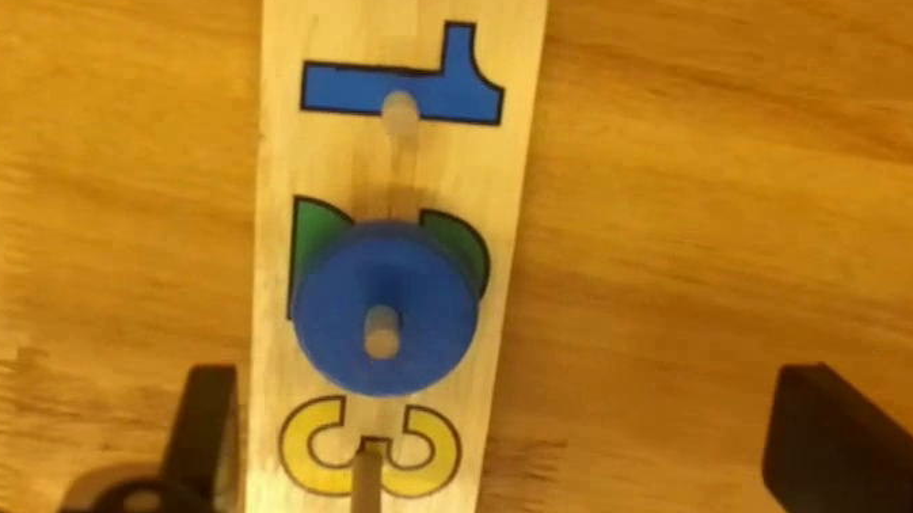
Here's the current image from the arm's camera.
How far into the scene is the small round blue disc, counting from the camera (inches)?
7.8
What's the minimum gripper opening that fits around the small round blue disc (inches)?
1.4
